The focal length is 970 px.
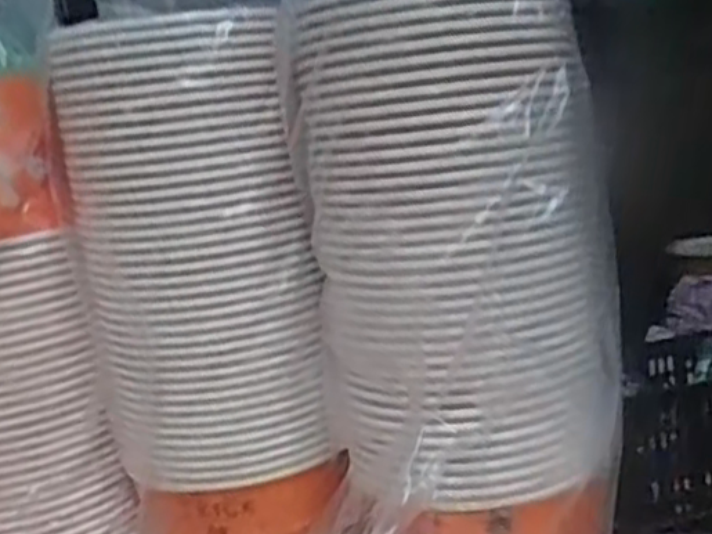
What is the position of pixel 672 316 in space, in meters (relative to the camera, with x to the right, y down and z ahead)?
(0.823, 0.127, 2.455)

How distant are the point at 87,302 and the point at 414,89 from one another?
10.52 inches

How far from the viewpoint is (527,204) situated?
525 mm

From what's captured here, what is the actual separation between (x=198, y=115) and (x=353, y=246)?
0.410 feet

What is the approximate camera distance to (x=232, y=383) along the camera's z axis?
0.64 meters

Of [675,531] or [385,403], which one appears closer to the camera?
[385,403]

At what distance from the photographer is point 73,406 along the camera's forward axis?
0.67 metres

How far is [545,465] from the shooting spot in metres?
0.55

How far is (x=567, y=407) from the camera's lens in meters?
0.54

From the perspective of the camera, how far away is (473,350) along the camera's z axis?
53.0 cm

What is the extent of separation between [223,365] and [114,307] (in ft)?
0.26

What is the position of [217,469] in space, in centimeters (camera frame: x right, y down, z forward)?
(-9.0, 13.4, 64.5)

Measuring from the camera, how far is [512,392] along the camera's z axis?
536 mm

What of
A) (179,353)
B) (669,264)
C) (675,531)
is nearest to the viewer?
(179,353)

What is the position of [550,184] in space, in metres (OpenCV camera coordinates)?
(0.109, -0.046, 0.532)

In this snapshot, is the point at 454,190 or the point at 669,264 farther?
the point at 669,264

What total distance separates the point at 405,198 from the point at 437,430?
131mm

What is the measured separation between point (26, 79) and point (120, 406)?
0.716 feet

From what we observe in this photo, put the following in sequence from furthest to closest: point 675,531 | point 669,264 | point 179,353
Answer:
point 669,264 → point 675,531 → point 179,353

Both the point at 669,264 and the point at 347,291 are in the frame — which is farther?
the point at 669,264

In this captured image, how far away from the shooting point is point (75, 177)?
0.63m

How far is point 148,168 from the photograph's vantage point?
606mm

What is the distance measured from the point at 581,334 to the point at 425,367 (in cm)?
8.9
